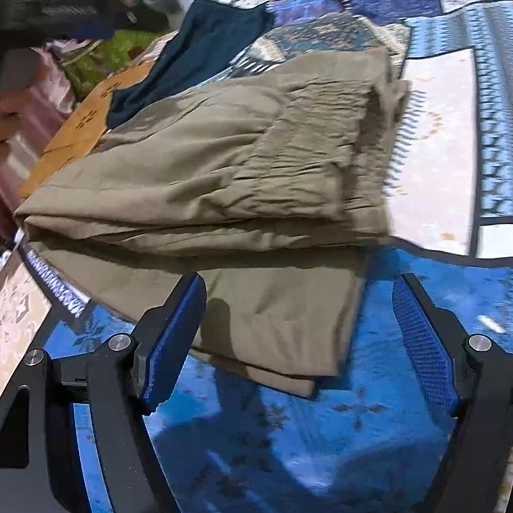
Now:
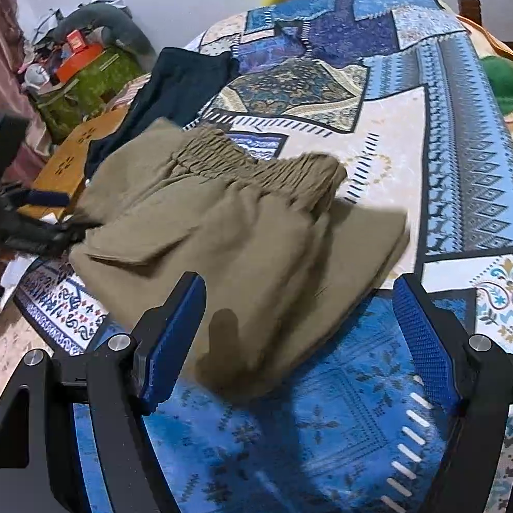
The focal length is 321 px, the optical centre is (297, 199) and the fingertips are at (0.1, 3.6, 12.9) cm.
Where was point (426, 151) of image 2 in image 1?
[478, 110]
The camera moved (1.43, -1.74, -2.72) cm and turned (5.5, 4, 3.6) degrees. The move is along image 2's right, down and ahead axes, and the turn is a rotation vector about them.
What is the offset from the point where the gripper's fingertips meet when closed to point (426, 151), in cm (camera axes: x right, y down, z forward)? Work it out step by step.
Match in image 1: (478, 110)
Lens distortion: too large to triangulate
Depth: about 28.4 cm
Right of the camera: about 12.2 cm
Down from the camera: about -4.6 cm
From the fingertips = (right, down, depth) - fingertips = (12.2, -4.6, 28.4) - (0.1, 3.6, 12.9) = (12.1, -8.2, 15.5) cm
Between the fingers? no
